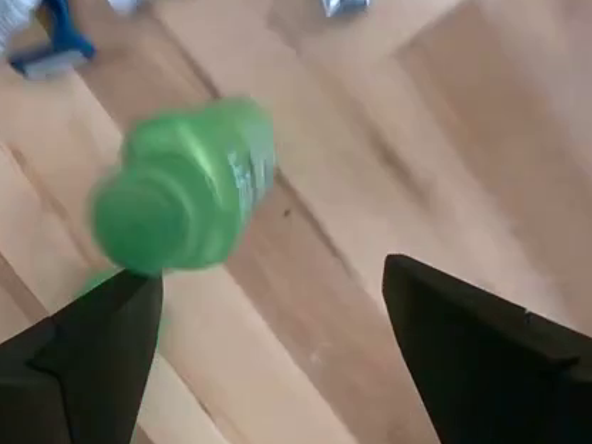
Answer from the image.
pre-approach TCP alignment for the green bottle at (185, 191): left by 2.1 cm; up by 2.4 cm
